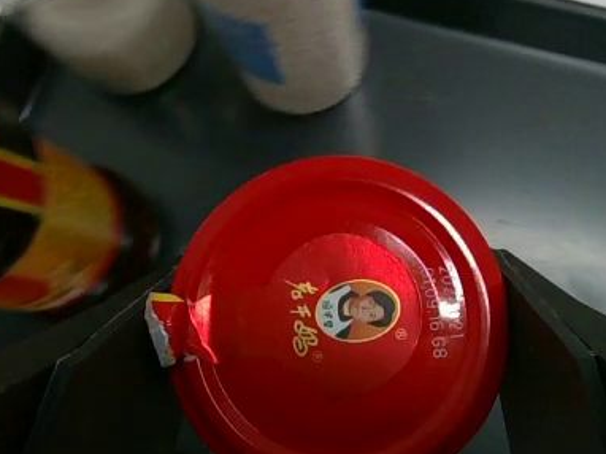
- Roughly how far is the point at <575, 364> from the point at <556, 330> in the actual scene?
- Roughly 0.9 centimetres.
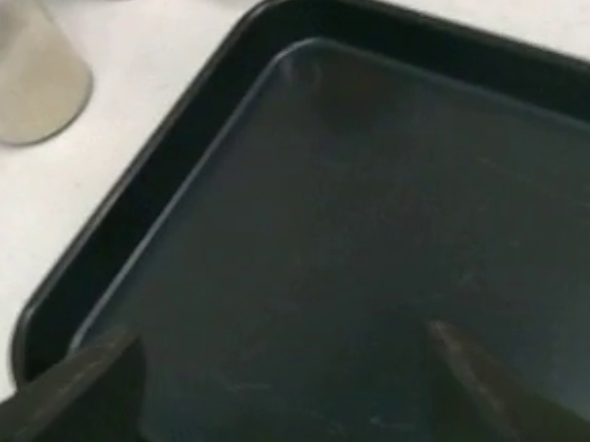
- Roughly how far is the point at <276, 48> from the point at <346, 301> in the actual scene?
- Roughly 14.5 centimetres.
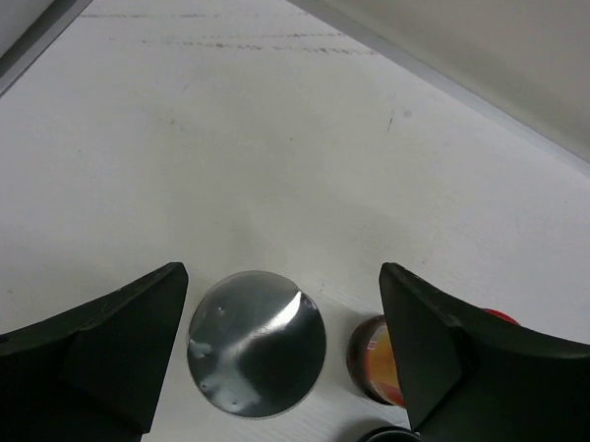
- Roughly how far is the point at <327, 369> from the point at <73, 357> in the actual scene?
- Roughly 24.9 centimetres.
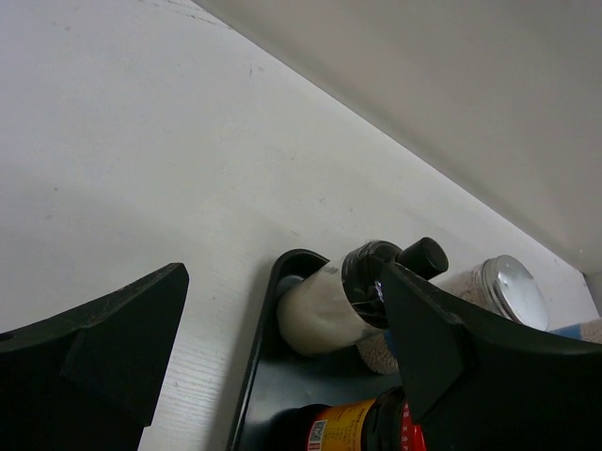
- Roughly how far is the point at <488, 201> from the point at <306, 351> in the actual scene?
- Roughly 53.4 centimetres.
